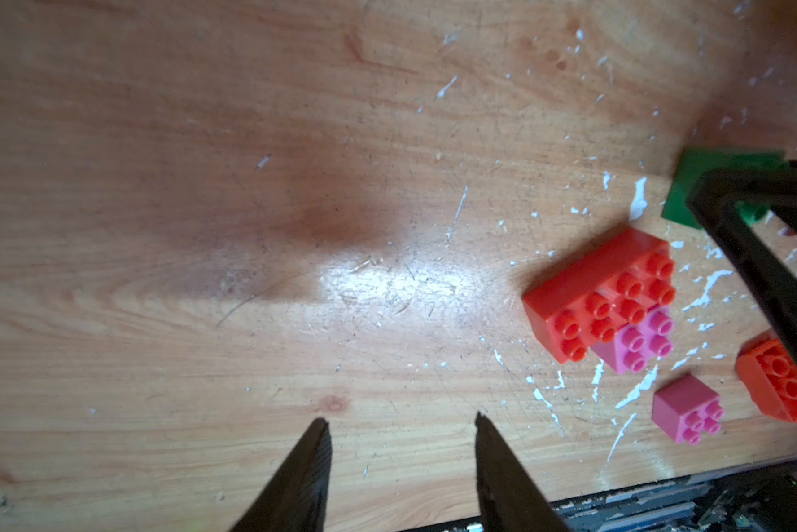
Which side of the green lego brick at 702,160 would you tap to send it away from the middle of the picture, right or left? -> Left
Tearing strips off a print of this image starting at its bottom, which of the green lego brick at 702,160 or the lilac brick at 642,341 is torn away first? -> The lilac brick
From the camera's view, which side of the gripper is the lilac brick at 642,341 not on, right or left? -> Left
